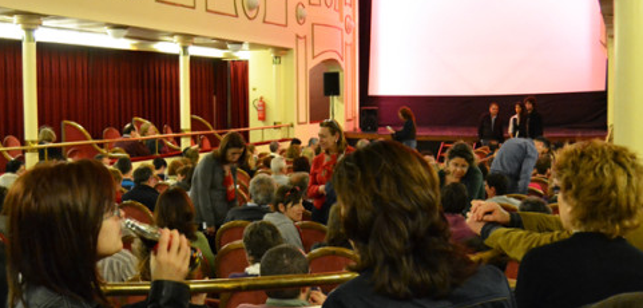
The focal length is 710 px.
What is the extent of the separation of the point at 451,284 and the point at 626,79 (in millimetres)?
2333

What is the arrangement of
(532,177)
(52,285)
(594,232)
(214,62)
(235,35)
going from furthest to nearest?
(214,62) > (235,35) > (532,177) > (594,232) > (52,285)

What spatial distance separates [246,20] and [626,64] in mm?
9929

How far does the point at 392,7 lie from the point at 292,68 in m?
3.96

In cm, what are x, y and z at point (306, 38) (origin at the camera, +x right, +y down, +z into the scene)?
(-32, -253, 1537)

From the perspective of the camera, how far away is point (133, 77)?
1405cm

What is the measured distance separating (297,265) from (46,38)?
10.3 metres

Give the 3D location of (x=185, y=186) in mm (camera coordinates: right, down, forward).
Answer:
(-1106, 265, 5710)

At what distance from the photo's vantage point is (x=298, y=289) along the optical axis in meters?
2.23

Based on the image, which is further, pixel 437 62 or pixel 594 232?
pixel 437 62

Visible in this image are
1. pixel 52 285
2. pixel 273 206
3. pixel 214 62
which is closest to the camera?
pixel 52 285

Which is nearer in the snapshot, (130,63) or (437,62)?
(130,63)

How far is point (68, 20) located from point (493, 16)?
10656mm

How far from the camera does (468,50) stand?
55.2ft

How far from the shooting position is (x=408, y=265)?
1.36 metres

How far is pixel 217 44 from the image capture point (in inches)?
515

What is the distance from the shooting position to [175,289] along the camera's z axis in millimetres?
1447

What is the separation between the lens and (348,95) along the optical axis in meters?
17.8

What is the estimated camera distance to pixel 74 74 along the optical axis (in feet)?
41.5

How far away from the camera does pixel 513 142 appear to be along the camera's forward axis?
5.56m

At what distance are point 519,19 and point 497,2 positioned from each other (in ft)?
2.12

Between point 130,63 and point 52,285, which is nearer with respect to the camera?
point 52,285

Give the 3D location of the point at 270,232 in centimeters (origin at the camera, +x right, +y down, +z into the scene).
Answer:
(-21, 32, 290)
